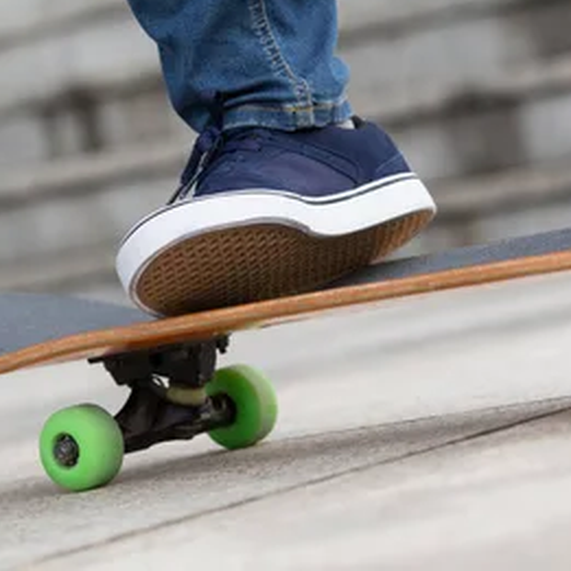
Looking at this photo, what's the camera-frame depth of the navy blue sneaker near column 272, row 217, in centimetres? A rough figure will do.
About 168 centimetres

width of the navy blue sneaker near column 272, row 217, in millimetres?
About 112 millimetres

